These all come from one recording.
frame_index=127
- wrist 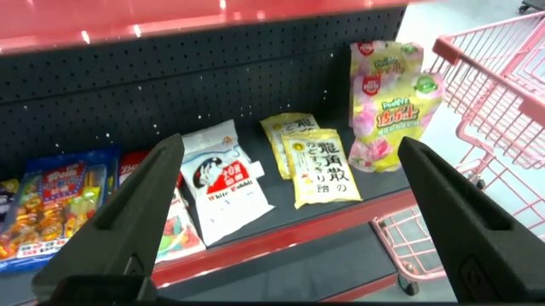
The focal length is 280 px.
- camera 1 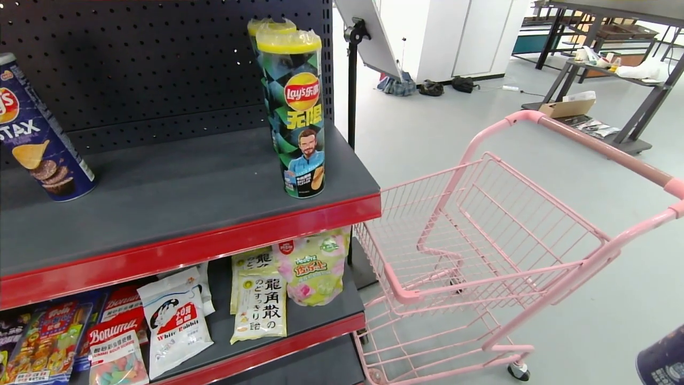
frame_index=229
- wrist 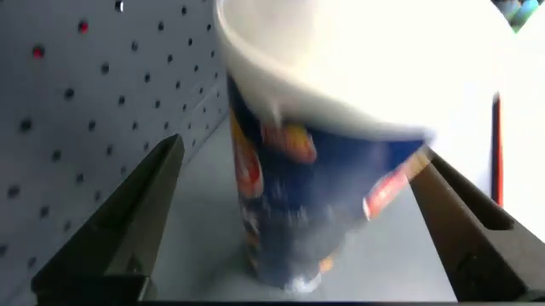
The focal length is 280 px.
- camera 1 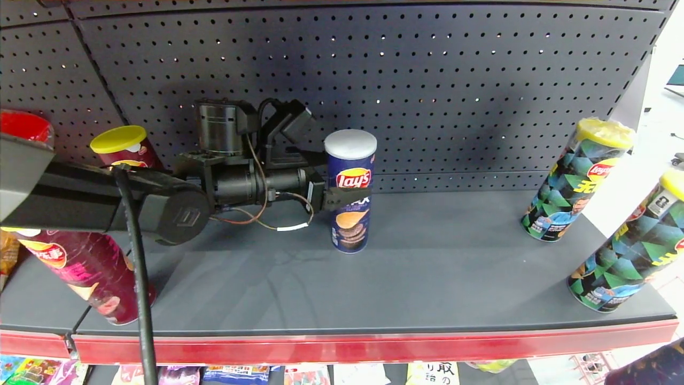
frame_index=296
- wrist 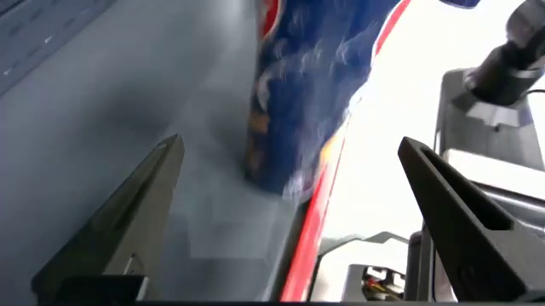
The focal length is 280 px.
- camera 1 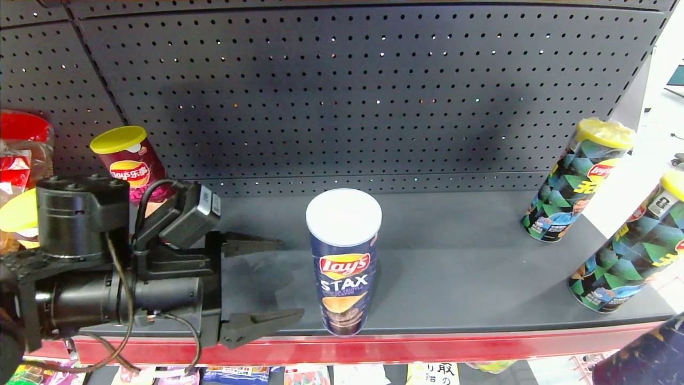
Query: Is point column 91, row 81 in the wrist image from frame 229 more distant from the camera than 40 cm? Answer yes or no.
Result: no
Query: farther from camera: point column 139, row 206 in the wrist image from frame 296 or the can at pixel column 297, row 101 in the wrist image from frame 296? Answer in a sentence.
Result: Looking at point column 139, row 206 in the wrist image from frame 296 and the can at pixel column 297, row 101 in the wrist image from frame 296, the one further back is the can at pixel column 297, row 101 in the wrist image from frame 296.
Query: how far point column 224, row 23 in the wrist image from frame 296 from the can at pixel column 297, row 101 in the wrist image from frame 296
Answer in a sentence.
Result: Measured in 3D, the distance from point column 224, row 23 in the wrist image from frame 296 to the can at pixel column 297, row 101 in the wrist image from frame 296 is 24.5 cm.
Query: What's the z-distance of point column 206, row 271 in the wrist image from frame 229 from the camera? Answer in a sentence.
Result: The depth of point column 206, row 271 in the wrist image from frame 229 is 22.3 cm.
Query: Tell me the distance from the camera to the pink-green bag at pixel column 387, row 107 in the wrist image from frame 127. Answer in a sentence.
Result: The image puts the pink-green bag at pixel column 387, row 107 in the wrist image from frame 127 at a depth of 50.8 cm.
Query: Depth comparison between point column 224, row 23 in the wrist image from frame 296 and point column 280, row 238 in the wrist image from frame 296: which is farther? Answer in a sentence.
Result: Of the two, point column 224, row 23 in the wrist image from frame 296 and point column 280, row 238 in the wrist image from frame 296, the farther is point column 224, row 23 in the wrist image from frame 296.
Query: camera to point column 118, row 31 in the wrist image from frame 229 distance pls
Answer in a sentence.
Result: Point column 118, row 31 in the wrist image from frame 229 has a depth from the camera of 16.5 cm.
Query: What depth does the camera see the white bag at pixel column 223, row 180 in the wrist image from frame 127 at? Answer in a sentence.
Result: The white bag at pixel column 223, row 180 in the wrist image from frame 127 appears at a camera distance of 52.1 cm.
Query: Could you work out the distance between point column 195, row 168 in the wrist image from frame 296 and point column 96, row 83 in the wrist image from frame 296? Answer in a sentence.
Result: The 3D distance between point column 195, row 168 in the wrist image from frame 296 and point column 96, row 83 in the wrist image from frame 296 comes to 13.9 cm.
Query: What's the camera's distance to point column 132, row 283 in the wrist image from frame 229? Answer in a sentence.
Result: Point column 132, row 283 in the wrist image from frame 229 lies at roughly 6.4 cm from the camera.
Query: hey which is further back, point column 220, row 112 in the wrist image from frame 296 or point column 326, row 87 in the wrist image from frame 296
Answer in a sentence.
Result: When point column 220, row 112 in the wrist image from frame 296 and point column 326, row 87 in the wrist image from frame 296 are compared by camera distance, the farther is point column 220, row 112 in the wrist image from frame 296.
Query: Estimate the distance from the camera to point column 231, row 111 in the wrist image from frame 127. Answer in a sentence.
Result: Relative to the camera, point column 231, row 111 in the wrist image from frame 127 sits at a depth of 63.7 cm.
